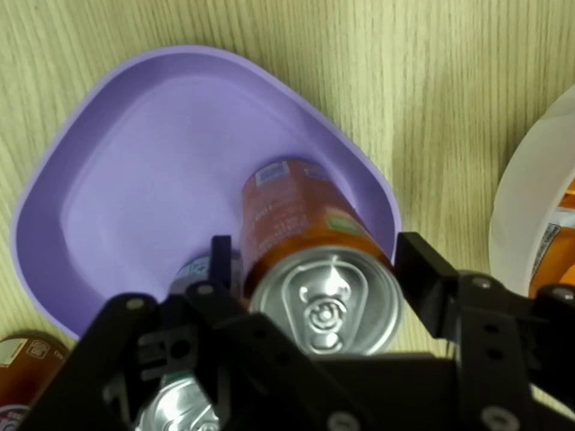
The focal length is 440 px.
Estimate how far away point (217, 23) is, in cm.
21.9
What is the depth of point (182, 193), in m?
0.251
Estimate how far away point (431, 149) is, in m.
0.240
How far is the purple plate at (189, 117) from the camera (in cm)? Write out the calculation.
True span ~ 17.2 cm
Opposite edges: (12, 221), (342, 134)
Apparent span = sqrt((342 - 12)**2 + (221 - 134)**2) = 341 px
Depth = focal length * true span / apparent span = 440 * 17.2 / 341 = 22.2 cm
